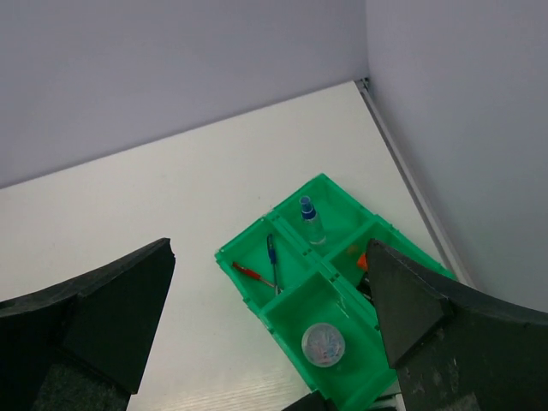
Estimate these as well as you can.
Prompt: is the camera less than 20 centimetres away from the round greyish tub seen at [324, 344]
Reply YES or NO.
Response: NO

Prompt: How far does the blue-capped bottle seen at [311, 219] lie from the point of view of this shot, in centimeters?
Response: 54.4 centimetres

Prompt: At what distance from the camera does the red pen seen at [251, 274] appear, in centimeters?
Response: 60.8 centimetres

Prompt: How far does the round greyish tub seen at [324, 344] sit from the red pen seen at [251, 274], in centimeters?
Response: 19.0 centimetres

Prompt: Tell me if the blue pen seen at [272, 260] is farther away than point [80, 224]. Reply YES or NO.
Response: NO

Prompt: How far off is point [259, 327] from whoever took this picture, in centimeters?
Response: 55.9 centimetres

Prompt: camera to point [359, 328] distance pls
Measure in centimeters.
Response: 51.5 centimetres

